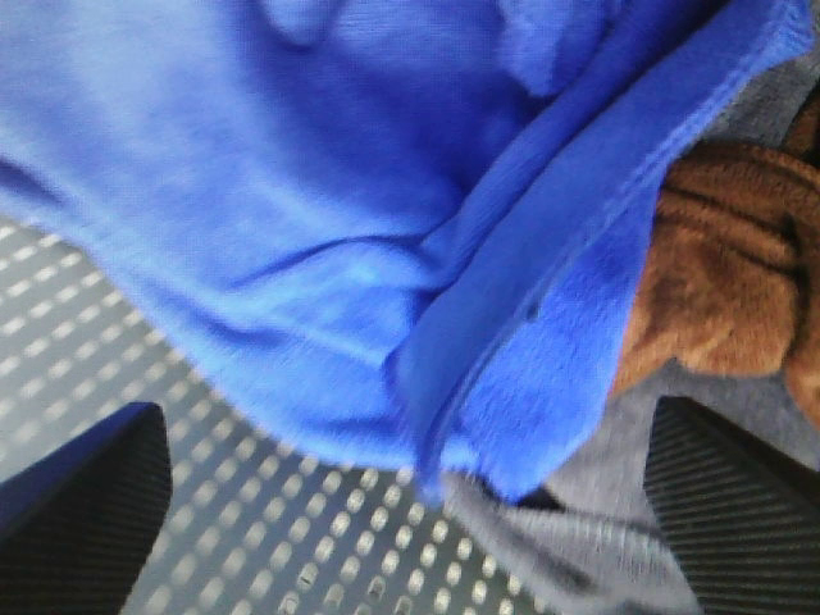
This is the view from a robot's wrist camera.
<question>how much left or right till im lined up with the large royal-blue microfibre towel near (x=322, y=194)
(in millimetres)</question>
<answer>left by 23 millimetres</answer>
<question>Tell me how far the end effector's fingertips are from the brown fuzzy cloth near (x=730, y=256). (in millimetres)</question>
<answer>99 millimetres</answer>
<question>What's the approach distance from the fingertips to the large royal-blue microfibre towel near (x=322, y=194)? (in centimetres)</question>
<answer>7.2 centimetres</answer>
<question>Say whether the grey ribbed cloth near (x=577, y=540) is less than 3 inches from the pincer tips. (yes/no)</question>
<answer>no</answer>
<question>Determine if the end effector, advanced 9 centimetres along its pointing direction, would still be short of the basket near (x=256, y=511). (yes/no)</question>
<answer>no</answer>
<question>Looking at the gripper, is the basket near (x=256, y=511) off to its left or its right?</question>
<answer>left</answer>
